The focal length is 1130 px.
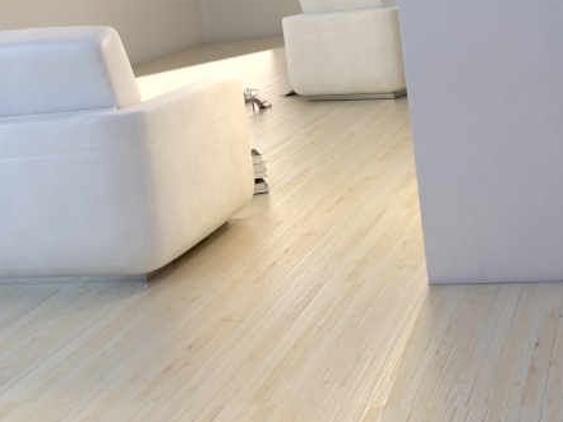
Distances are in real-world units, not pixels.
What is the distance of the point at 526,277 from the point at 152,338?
1.05 meters

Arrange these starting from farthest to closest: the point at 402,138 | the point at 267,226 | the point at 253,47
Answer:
1. the point at 253,47
2. the point at 402,138
3. the point at 267,226

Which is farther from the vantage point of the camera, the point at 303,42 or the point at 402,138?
the point at 303,42

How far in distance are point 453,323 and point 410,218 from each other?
1157 millimetres

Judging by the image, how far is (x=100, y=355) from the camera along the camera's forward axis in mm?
3049

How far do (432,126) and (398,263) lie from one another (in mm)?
547

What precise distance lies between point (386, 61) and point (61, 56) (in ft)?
12.3

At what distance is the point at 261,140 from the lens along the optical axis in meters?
6.20

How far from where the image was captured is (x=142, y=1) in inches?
494

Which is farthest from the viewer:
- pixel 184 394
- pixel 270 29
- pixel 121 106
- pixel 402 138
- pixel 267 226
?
pixel 270 29

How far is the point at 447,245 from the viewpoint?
3.26 meters

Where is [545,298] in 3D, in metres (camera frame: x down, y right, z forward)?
(0.23, 0.70, 3.06)

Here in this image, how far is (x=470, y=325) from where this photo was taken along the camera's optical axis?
293 centimetres

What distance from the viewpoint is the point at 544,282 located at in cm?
320

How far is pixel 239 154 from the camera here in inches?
166

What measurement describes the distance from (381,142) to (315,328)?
276 cm

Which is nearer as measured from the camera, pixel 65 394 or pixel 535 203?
pixel 65 394

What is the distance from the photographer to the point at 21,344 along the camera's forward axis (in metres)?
3.21

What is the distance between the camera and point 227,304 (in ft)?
11.0

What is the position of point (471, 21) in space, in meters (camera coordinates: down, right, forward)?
(-0.52, 0.52, 3.08)

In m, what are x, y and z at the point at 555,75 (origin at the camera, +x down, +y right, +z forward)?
(-0.36, 0.74, 3.05)

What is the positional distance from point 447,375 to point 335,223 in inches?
61.9

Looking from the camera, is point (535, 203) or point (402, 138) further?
point (402, 138)
